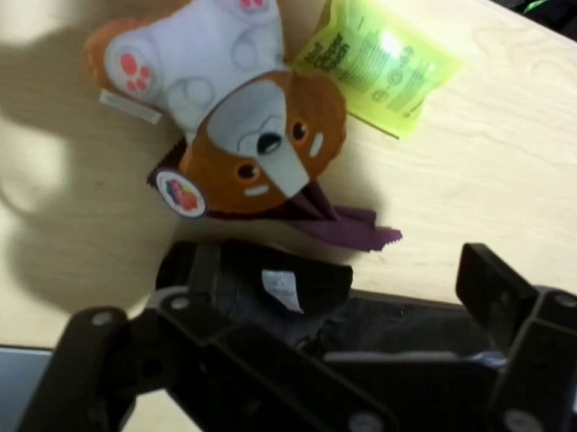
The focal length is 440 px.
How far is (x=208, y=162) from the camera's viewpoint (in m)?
0.24

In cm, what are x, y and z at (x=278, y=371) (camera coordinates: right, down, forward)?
(-0.2, 3.0, 8.4)

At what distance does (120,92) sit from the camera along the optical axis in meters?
0.21

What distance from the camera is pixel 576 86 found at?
33.3cm

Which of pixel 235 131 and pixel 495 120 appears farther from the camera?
pixel 495 120

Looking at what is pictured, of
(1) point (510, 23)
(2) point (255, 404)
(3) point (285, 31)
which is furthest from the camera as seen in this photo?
(1) point (510, 23)

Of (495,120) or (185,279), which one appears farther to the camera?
(495,120)

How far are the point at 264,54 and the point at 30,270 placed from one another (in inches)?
9.17

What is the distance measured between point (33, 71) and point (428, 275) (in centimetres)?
35.3

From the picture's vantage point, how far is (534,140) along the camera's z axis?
354mm

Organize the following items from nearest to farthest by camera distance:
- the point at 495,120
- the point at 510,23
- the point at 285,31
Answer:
the point at 285,31 < the point at 510,23 < the point at 495,120

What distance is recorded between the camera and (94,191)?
0.941ft

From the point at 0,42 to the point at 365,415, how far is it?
10.05 inches

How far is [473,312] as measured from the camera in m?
0.16

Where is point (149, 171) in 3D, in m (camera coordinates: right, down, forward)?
(-0.093, -0.030, 0.288)

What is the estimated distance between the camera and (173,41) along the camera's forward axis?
192mm

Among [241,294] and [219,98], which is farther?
[241,294]

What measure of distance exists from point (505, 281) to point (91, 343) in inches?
4.57

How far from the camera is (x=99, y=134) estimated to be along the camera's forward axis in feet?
0.87

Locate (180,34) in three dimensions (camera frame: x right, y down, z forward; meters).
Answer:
(-0.048, -0.080, 0.192)

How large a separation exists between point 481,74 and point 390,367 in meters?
0.27

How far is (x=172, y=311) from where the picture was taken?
110mm

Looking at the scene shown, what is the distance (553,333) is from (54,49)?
0.25 m
